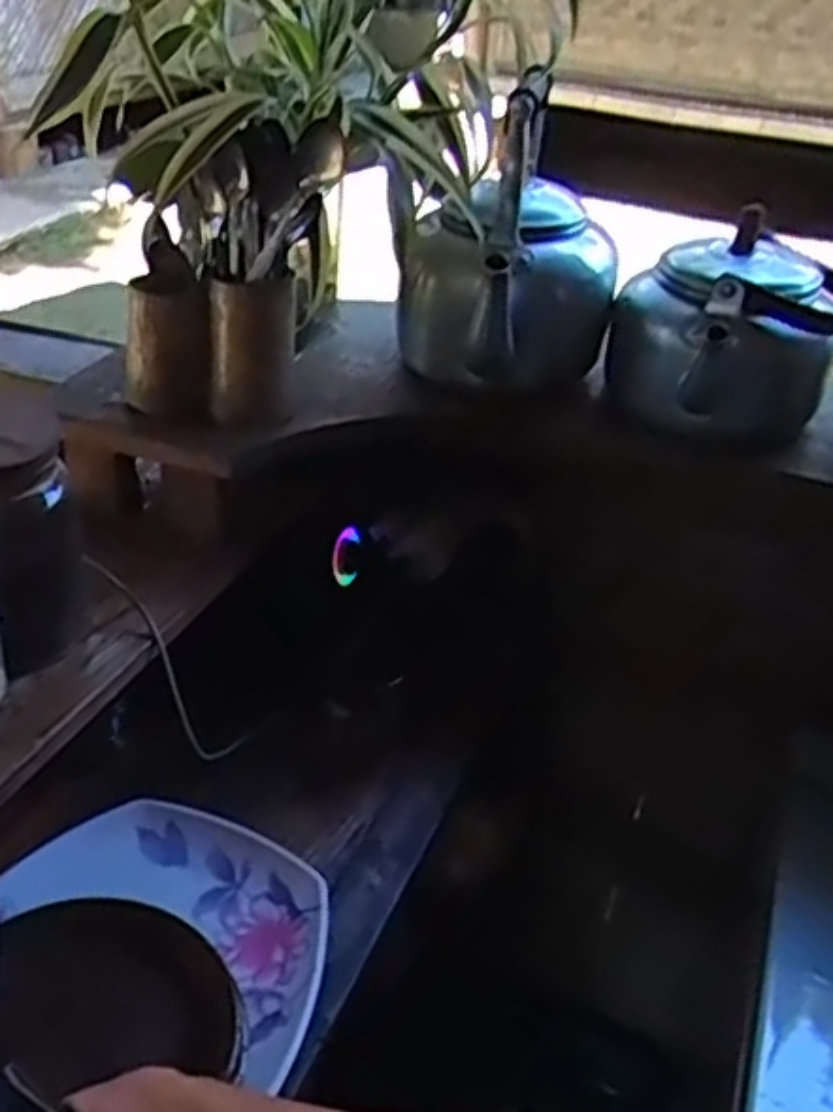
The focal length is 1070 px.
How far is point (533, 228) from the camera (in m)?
0.813
